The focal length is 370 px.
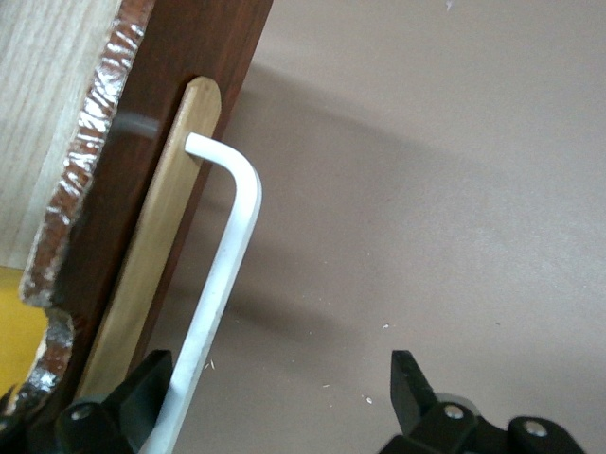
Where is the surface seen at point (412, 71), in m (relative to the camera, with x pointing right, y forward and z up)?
(0.078, 0.267, 0.117)

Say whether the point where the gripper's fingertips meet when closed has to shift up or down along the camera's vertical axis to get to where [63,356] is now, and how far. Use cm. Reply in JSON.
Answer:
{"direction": "up", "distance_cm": 2.5}

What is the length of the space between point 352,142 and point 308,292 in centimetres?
11.6

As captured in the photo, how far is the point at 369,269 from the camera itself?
0.871ft

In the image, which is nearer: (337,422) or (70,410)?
(70,410)

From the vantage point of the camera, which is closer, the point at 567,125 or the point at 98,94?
the point at 98,94

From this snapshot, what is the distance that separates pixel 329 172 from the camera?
272 mm

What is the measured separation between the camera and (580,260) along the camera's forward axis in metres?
0.247

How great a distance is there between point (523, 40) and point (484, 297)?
0.185 m

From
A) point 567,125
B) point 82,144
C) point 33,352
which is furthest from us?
point 567,125

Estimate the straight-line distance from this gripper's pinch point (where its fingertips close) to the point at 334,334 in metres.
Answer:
0.108

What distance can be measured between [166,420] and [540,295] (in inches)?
9.59

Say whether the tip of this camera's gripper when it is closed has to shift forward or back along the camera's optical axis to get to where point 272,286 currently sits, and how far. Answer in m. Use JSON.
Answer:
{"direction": "forward", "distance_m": 0.110}

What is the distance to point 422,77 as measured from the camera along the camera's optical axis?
0.874 feet

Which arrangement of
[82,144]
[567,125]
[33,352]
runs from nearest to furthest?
[82,144] → [33,352] → [567,125]

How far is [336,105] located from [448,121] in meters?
0.082

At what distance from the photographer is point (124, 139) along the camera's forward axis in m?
0.105

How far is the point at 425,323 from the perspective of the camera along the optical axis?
259 millimetres

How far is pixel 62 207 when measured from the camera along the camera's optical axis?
96 millimetres

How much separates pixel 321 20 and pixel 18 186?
23.0 cm

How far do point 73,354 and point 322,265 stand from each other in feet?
0.585

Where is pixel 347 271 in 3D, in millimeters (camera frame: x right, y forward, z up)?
(30, 267, -30)

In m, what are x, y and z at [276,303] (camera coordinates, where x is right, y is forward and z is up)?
(-0.022, 0.273, -0.054)

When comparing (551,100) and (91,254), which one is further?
(551,100)

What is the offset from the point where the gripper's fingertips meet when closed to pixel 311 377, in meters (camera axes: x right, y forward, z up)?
(0.015, 0.103, -0.045)

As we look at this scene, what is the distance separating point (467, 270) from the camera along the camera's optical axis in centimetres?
25.7

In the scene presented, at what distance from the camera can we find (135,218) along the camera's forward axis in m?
0.125
